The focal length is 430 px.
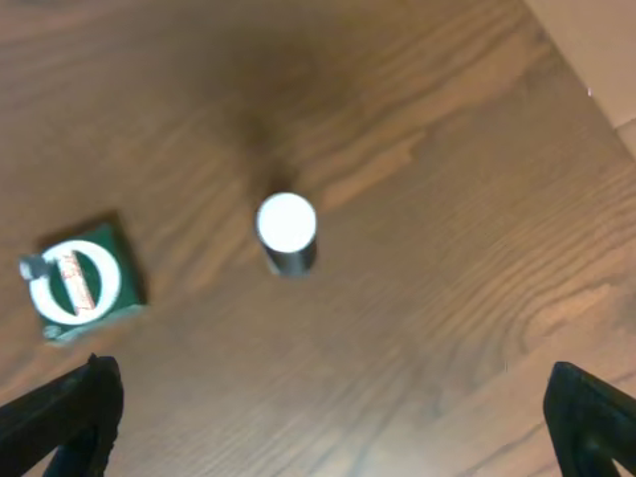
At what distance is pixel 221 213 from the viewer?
1.106 ft

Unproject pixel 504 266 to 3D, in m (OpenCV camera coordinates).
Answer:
(0.153, 0.023, 0.347)

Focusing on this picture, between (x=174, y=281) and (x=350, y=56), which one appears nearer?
(x=174, y=281)

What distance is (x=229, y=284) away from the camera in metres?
0.330

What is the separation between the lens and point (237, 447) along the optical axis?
1.028ft

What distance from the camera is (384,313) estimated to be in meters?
0.335

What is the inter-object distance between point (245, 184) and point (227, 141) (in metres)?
0.039

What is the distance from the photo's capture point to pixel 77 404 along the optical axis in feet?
0.267

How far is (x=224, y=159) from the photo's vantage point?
0.343 m

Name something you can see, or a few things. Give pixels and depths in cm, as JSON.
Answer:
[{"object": "green pack", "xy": [80, 281], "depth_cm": 29.4}, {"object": "small dark bottle", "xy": [286, 232], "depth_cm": 23.3}]

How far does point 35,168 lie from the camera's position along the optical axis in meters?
0.331

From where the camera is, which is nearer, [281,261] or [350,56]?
[281,261]

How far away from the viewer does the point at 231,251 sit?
0.333m

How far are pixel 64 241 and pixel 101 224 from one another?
1.14 inches

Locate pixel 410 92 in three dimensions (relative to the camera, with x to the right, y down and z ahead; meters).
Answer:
(0.079, -0.125, 0.363)

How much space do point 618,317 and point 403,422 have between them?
20.1 cm

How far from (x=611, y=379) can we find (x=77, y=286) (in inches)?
16.22

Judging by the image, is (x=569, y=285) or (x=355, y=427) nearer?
(x=355, y=427)
